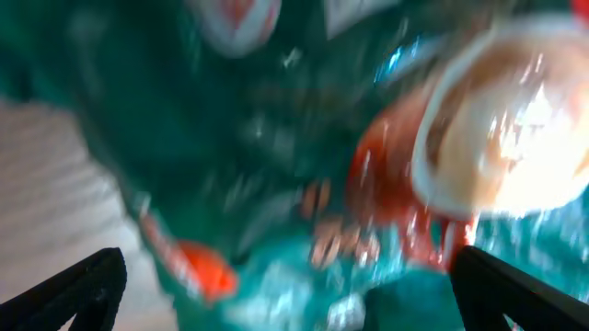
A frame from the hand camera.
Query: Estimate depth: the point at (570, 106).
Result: 0.072 m
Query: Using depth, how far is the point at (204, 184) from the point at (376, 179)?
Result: 0.044 m
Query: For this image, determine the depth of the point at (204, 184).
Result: 0.071 m
